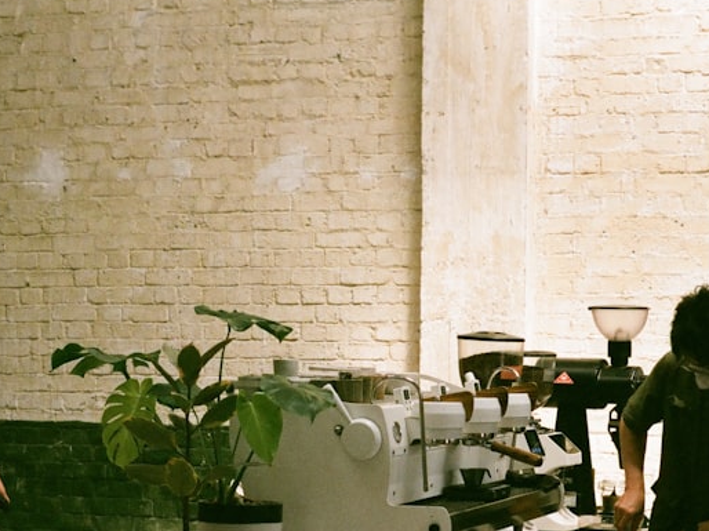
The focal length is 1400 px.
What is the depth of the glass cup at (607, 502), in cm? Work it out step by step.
Edges: (609, 481), (608, 521)
True span: about 15.5 cm
Span in the image = sqrt((609 - 608)^2 + (521 - 481)^2) = 40 px
Distance from the camera = focal length * true span / span in the image = 1400 * 15.5 / 40 = 542.5 cm
